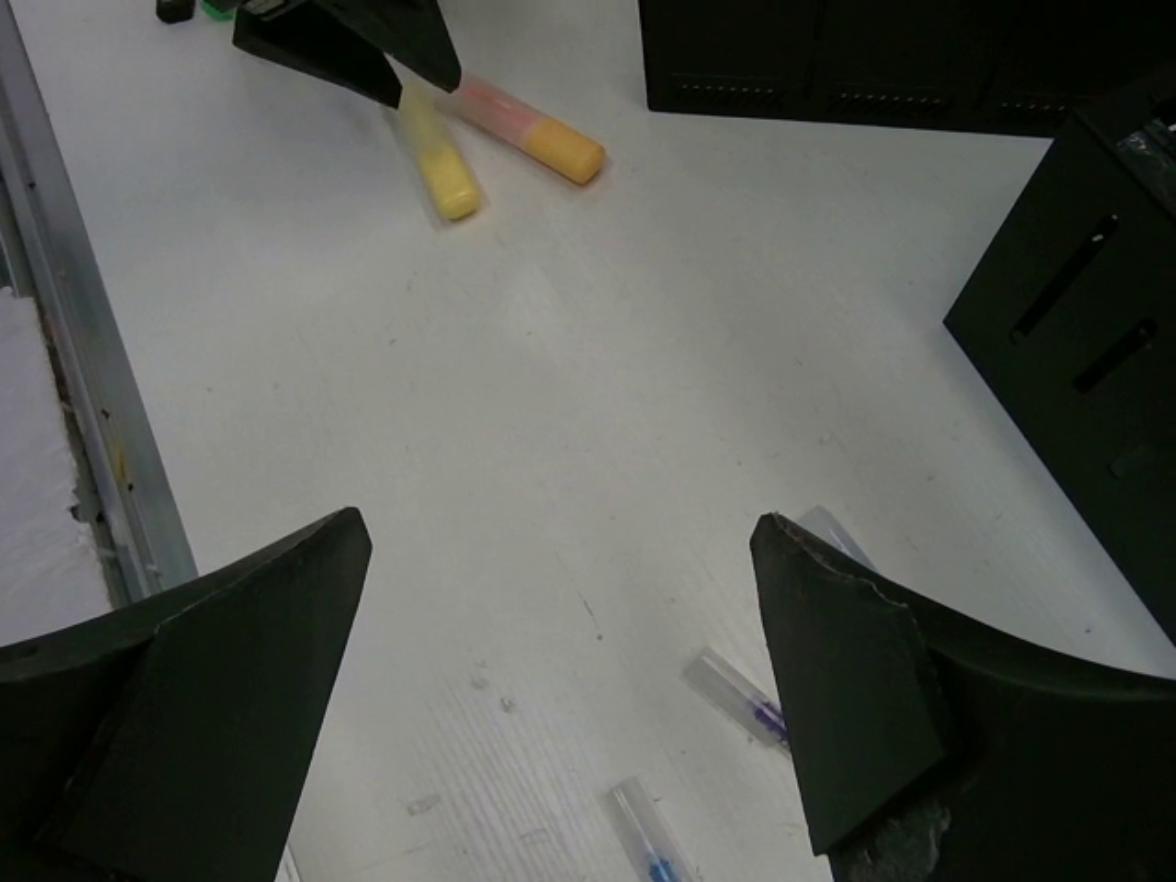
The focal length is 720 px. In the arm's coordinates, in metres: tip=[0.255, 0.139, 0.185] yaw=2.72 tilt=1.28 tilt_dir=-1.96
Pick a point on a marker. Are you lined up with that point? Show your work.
Marker: pixel (647, 840)
Going straight down, the gripper lands at: (620, 641)
Error right in the image ~ 0.010 m
Error up in the image ~ -0.076 m
Image right, in the arm's axes = (cos(yaw), sin(yaw)) = (cos(2.72), sin(2.72)) = (-0.912, 0.409)
Image up, in the arm's axes = (-sin(yaw), cos(yaw)) = (-0.409, -0.912)
Move = error right * image right + error up * image up = 0.010 * (-0.912, 0.409) + (-0.076) * (-0.409, -0.912) = (0.022, 0.073) m
New position = tip + move = (0.255, 0.139) + (0.022, 0.073) = (0.277, 0.212) m
Distance to move = sqrt(0.022**2 + 0.073**2) = 0.076 m
Lined up (within 0.02 m)? 0.076 >= 0.02, so no
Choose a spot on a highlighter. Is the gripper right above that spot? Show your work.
Highlighter: pixel (451, 184)
Going straight down, the gripper lands at: (620, 641)
Error right in the image ~ -0.086 m
Error up in the image ~ 0.234 m
Image right, in the arm's axes = (cos(yaw), sin(yaw)) = (cos(2.72), sin(2.72)) = (-0.912, 0.409)
Image up, in the arm's axes = (-sin(yaw), cos(yaw)) = (-0.409, -0.912)
Move = error right * image right + error up * image up = -0.086 * (-0.912, 0.409) + 0.234 * (-0.409, -0.912) = (-0.017, -0.249) m
New position = tip + move = (0.255, 0.139) + (-0.017, -0.249) = (0.238, -0.110) m
Distance to move = sqrt((-0.017)**2 + (-0.249)**2) = 0.250 m
Lined up (within 0.02 m)? 0.250 >= 0.02, so no
